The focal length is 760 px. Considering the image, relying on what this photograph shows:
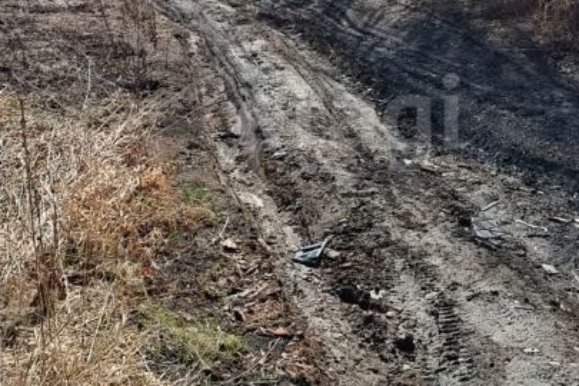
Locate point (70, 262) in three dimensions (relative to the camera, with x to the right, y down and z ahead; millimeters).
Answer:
(-1092, 338, 3996)

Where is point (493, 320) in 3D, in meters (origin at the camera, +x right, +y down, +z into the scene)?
(1.01, 0.62, 3.73)

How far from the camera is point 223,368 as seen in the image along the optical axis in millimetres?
3445

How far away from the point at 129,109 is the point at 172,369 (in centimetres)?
364

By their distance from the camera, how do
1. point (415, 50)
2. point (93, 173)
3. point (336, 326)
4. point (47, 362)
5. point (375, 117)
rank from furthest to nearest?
point (415, 50), point (375, 117), point (93, 173), point (336, 326), point (47, 362)

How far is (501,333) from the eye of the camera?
3.63 metres

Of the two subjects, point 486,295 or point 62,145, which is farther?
point 62,145

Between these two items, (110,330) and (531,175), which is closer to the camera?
(110,330)

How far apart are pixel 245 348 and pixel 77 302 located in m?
0.78

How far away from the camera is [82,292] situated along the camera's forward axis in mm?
3726

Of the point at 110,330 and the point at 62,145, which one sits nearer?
the point at 110,330

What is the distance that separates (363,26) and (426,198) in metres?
4.87

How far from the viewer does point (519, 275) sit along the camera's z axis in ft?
13.4

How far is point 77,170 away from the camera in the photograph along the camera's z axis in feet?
15.2

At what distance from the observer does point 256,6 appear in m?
11.2

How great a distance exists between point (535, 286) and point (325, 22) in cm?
655

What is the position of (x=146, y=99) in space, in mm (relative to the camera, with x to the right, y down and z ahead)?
(-1295, -868, 7046)

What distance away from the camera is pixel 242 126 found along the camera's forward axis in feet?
21.7

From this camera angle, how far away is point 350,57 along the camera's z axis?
27.3 feet

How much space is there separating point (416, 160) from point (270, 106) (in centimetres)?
182

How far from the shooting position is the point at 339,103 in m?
6.98

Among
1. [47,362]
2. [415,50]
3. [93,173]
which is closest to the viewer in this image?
[47,362]

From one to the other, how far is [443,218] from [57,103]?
3.60 meters
